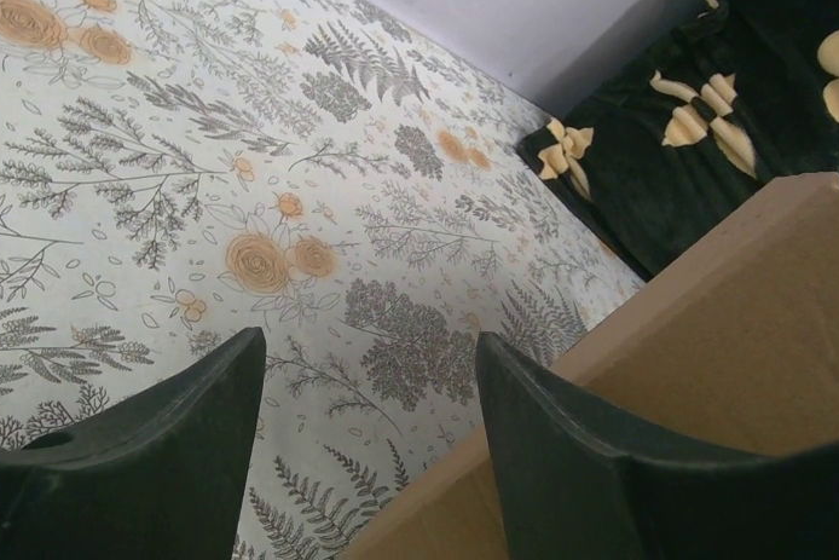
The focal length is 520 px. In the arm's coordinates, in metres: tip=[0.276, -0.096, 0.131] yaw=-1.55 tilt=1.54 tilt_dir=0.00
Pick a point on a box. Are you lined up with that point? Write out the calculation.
Box: pixel (739, 353)
Going straight down, the gripper lands at: (207, 458)
Offset right in the image ≈ 0.045 m
Offset up in the image ≈ -0.022 m (as if seen from straight overhead; perspective puts the point's pixel above the landing spot)
Image right, in the arm's axes = (cos(yaw), sin(yaw)) = (cos(-1.55), sin(-1.55)) = (0.021, -1.000)
Image up, in the arm's axes = (-sin(yaw), cos(yaw)) = (1.000, 0.021)
Move = offset right × image right + offset up × image up = 0.045 × (0.021, -1.000) + (-0.022) × (1.000, 0.021) = (-0.021, -0.045) m
New position = tip + move = (0.276, -0.096) + (-0.021, -0.045) = (0.255, -0.141) m
Distance to move = √((-0.021)² + (-0.045)²) = 0.050 m
Lined up (within 0.02 m)? 0.050 ≥ 0.02, so no
